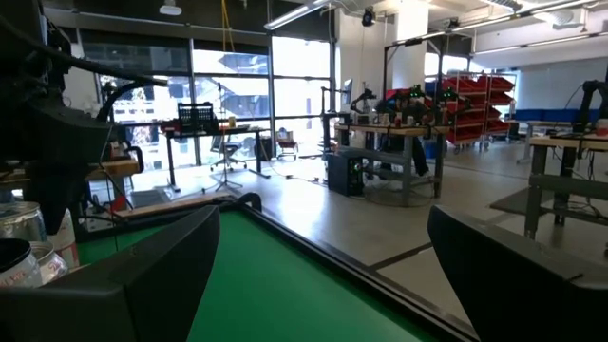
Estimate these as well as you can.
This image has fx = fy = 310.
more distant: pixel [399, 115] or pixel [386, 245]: pixel [399, 115]
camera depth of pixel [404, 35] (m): 4.63
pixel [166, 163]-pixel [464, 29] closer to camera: pixel [166, 163]
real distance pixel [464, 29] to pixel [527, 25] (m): 0.99
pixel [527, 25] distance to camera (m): 4.97
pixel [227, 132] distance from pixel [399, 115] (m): 2.03
